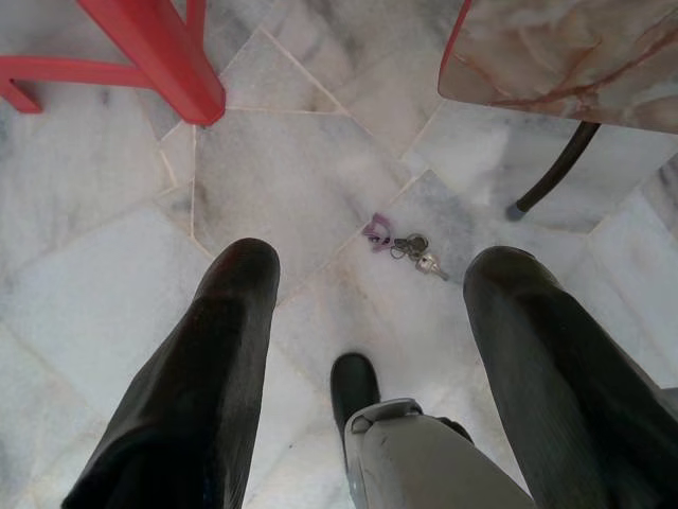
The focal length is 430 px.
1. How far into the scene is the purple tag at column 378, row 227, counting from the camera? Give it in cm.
I'd say 67.5 centimetres.
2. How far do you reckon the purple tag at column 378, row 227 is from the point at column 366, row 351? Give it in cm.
My estimate is 19.2 centimetres.
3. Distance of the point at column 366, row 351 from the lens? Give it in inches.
Its depth is about 25.9 inches.
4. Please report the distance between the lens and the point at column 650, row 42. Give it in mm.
318 millimetres from the camera.
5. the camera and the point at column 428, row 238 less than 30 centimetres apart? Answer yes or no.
no
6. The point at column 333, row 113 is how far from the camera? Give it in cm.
About 69.3 centimetres.
